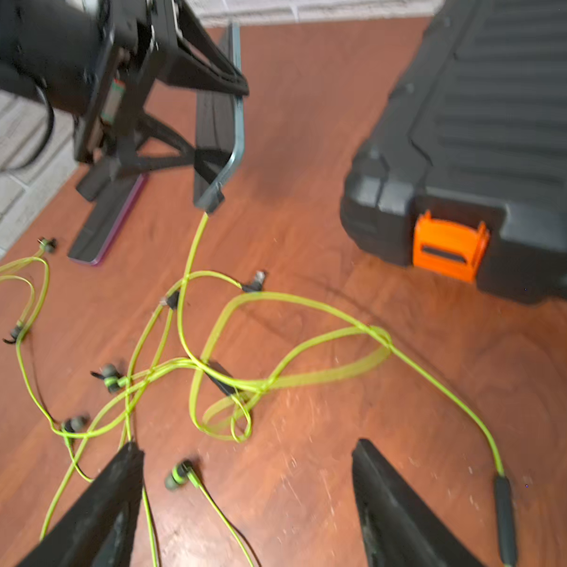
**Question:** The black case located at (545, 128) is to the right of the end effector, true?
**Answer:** Yep.

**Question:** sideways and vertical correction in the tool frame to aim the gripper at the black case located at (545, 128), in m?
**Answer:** Right: 0.149 m, up: 0.079 m.

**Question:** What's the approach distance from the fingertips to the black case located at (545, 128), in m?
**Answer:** 0.113 m.

